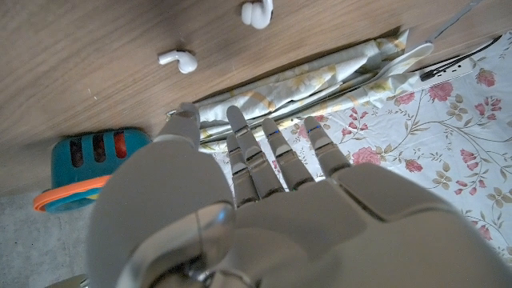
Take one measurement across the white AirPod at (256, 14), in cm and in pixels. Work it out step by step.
True size: about 2.4 cm
Edges: (242, 14), (271, 14)
Size in the image = 271 - 242 = 29 px
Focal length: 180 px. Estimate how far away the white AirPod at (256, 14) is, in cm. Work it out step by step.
Depth = focal length * true size / size in the image = 180 * 2.4 / 29 = 14.9 cm
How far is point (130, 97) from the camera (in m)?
0.213
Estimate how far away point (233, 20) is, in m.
0.144
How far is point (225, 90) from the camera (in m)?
0.266
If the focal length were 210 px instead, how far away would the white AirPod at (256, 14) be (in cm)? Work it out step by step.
Depth = focal length * true size / size in the image = 210 * 2.4 / 29 = 17.4 cm
